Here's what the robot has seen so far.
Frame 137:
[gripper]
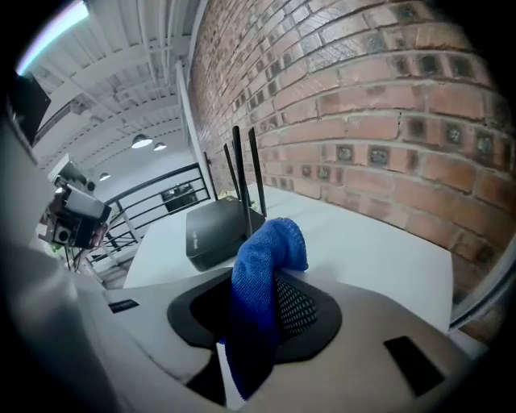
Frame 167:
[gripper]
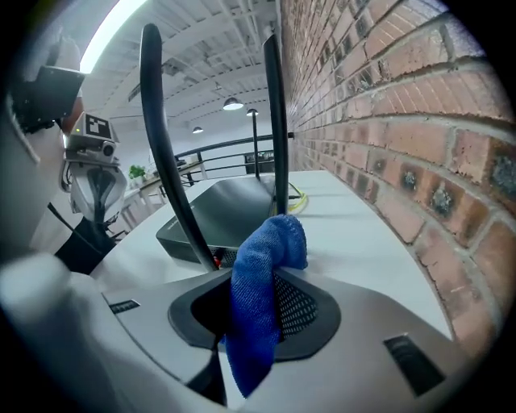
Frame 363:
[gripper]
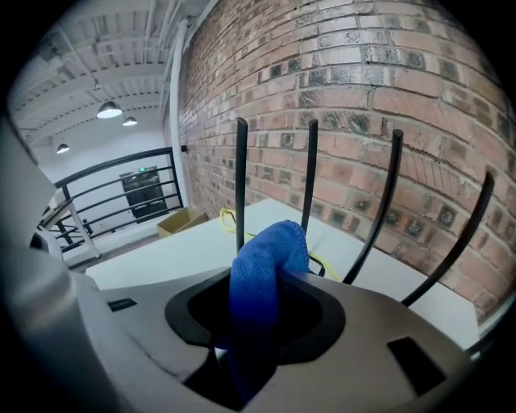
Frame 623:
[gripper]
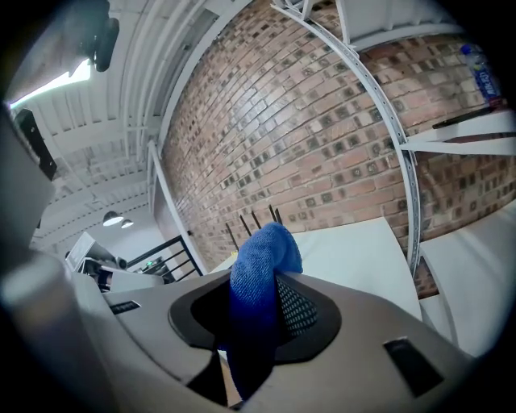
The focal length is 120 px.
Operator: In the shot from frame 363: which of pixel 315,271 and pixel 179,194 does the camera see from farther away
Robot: Pixel 179,194.
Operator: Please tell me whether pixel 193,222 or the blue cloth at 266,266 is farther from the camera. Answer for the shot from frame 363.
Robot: Pixel 193,222.
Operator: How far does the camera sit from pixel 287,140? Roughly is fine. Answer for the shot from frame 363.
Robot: ~0.35m.
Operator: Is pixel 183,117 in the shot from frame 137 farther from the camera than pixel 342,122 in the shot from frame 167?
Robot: Yes.
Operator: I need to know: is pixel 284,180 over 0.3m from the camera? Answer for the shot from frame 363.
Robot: Yes.
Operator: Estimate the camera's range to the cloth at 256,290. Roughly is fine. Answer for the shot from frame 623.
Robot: ~0.08m.
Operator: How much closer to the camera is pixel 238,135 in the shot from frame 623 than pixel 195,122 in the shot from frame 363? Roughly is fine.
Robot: 0.21m.
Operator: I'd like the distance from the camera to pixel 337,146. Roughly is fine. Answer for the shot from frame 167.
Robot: ~0.36m.
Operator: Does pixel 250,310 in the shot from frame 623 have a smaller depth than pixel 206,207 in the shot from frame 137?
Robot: Yes.
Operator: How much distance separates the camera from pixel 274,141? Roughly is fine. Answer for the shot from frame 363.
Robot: ~0.39m.
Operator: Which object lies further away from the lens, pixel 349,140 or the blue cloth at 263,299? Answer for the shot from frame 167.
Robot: Pixel 349,140.
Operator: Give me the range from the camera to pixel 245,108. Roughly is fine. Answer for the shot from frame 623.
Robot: ~0.60m.
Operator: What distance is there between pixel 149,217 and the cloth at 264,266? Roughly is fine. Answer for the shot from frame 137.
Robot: ~4.29m.
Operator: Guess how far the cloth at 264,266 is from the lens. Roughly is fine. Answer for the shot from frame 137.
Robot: ~0.09m.
